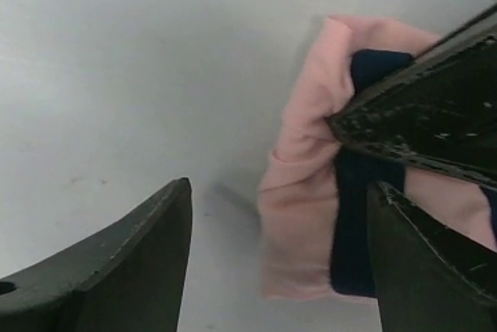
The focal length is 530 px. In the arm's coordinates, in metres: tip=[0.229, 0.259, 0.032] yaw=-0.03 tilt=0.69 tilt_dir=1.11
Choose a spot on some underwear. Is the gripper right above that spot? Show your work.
Underwear: pixel (302, 168)
Where the gripper would land: (260, 171)
Gap right in the image ~ 0.012 m
Gap up in the image ~ 0.001 m
Image right, in the arm's axes = (cos(yaw), sin(yaw)) = (cos(-0.03), sin(-0.03)) = (1.000, -0.030)
Image up, in the arm's axes = (-sin(yaw), cos(yaw)) = (0.030, 1.000)
Move = gap right * image right + gap up * image up = 0.012 * (1.000, -0.030) + 0.001 * (0.030, 1.000) = (0.012, 0.001) m
New position = tip + move = (0.229, 0.259) + (0.012, 0.001) = (0.241, 0.260) m
Length of the move = sqrt(0.012**2 + 0.001**2) = 0.012 m
Lined up (within 0.02 m)? 0.012 < 0.02, so yes
